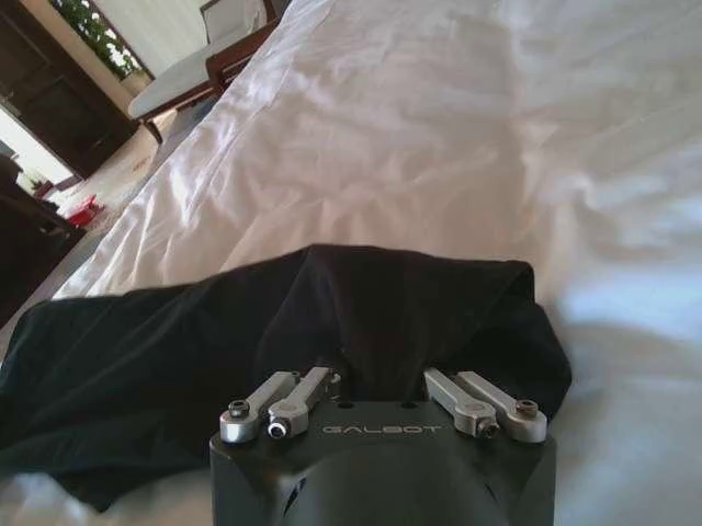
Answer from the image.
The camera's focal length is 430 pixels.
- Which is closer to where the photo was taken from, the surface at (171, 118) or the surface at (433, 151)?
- the surface at (433, 151)
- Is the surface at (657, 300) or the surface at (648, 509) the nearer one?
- the surface at (648, 509)
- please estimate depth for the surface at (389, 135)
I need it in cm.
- 46.1 centimetres
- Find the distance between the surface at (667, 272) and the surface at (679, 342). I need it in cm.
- 4.1 centimetres
